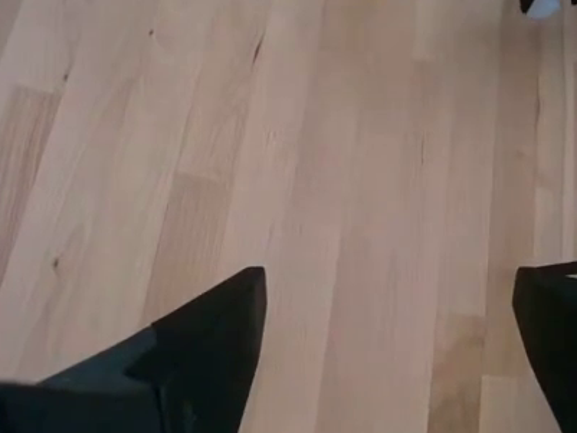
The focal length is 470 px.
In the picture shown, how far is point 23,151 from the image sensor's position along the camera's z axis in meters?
0.37

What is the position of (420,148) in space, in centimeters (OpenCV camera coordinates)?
(12.4, -6.3, 42.3)

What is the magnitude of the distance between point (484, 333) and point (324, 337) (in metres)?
0.14

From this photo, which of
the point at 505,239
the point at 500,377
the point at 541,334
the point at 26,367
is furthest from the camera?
the point at 505,239

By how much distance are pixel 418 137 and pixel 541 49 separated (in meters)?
0.19

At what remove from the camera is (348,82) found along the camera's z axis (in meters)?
0.43

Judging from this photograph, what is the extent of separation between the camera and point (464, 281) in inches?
15.79

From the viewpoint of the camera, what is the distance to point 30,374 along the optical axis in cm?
33.6

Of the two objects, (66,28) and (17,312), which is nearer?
(17,312)

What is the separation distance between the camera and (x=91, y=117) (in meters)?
0.38

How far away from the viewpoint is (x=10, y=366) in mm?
336

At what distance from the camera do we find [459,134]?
43.4 centimetres

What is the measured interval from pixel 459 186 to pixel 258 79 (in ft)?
0.68

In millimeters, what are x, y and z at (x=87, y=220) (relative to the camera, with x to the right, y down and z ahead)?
(-148, 3, 364)

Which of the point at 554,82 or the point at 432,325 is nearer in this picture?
the point at 432,325

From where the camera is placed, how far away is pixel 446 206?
1.360 feet

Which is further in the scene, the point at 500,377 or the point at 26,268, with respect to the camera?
the point at 500,377

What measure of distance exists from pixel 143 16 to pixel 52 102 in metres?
0.10

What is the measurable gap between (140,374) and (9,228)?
341mm

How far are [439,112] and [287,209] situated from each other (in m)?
0.18

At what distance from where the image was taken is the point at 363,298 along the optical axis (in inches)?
15.10

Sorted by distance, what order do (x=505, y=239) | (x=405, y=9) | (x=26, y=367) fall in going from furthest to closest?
1. (x=405, y=9)
2. (x=505, y=239)
3. (x=26, y=367)

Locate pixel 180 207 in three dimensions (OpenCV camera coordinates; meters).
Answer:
(-0.083, -0.007, 0.377)
